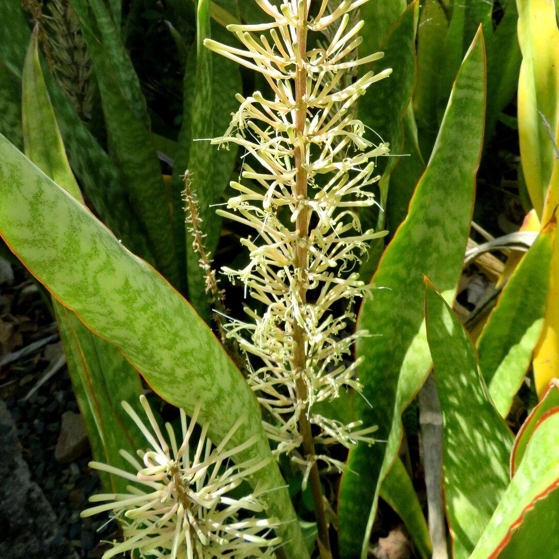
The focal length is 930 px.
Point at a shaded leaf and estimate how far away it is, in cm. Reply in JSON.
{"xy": [465, 429], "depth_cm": 61.2}
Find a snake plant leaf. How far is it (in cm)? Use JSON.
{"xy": [79, 343], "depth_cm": 61.0}
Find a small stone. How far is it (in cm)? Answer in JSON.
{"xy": [70, 438], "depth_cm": 90.8}
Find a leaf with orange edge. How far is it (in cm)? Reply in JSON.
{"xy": [404, 300], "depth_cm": 66.8}
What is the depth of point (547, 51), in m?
0.809
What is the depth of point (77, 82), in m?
0.987
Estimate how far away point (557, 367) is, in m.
0.666
